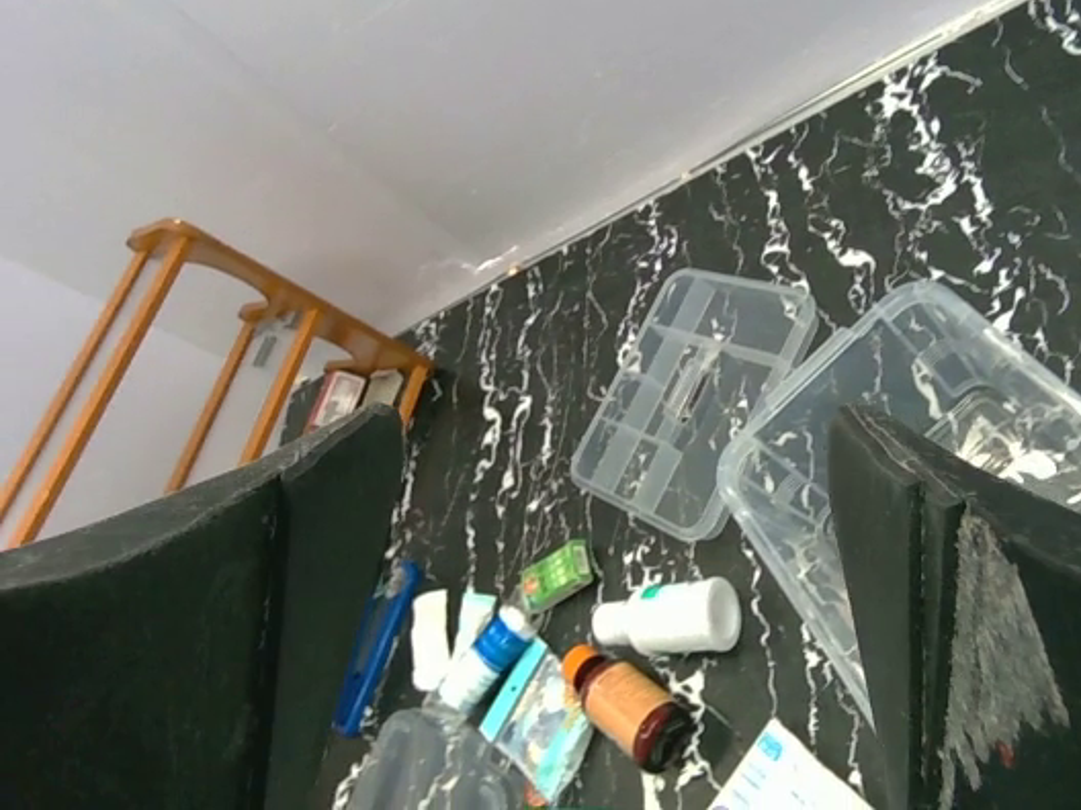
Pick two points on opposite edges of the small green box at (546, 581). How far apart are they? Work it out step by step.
Real size: about 6.2 cm
Endpoints: (522, 596), (588, 558)
Size in pixels = sqrt((588 - 522)^2 + (596 - 558)^2) = 76 px
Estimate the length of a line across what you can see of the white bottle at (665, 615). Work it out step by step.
Real size: about 4.1 cm
Endpoints: (665, 585), (667, 650)
Size in pixels = sqrt((667 - 665)^2 + (650 - 585)^2) = 65 px
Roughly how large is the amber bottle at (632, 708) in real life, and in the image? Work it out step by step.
Real size: about 10.3 cm
Endpoints: (572, 648), (678, 754)
Size in pixels = sqrt((678 - 572)^2 + (754 - 648)^2) = 150 px
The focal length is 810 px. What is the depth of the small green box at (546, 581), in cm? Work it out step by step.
Distance from the camera = focal length * real size / size in pixels = 810 * 6.2 / 76 = 66.1 cm
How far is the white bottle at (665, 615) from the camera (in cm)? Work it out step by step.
Distance from the camera = focal length * real size / size in pixels = 810 * 4.1 / 65 = 51.1 cm
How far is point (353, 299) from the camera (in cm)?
97.9
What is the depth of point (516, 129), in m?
0.779
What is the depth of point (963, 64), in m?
0.648
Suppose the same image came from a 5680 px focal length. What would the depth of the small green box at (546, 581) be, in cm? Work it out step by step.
Distance from the camera = focal length * real size / size in pixels = 5680 * 6.2 / 76 = 463.4 cm
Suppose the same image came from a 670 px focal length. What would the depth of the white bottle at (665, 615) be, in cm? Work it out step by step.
Distance from the camera = focal length * real size / size in pixels = 670 * 4.1 / 65 = 42.3 cm
